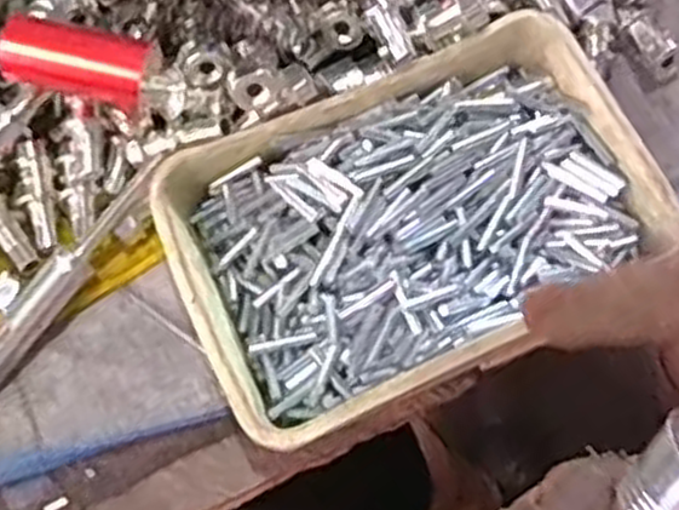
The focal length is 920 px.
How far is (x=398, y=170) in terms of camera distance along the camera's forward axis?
40.9 cm

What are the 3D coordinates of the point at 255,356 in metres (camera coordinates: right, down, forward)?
(-0.034, 0.042, 0.390)

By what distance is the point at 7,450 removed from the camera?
0.404m

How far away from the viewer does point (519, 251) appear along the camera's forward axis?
15.89 inches

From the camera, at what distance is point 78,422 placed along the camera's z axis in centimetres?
40.8

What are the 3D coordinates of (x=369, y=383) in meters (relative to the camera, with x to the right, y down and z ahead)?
(0.013, 0.052, 0.381)

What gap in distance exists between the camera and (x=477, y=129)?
16.13 inches

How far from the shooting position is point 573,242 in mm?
401

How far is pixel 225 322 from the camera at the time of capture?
1.258 ft

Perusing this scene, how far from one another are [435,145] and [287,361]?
114mm

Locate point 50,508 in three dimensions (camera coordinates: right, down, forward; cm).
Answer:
(-11.9, 10.4, 39.7)

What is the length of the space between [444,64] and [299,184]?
8.7cm

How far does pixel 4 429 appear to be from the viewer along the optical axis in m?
0.408

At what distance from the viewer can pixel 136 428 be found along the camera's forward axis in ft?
1.327
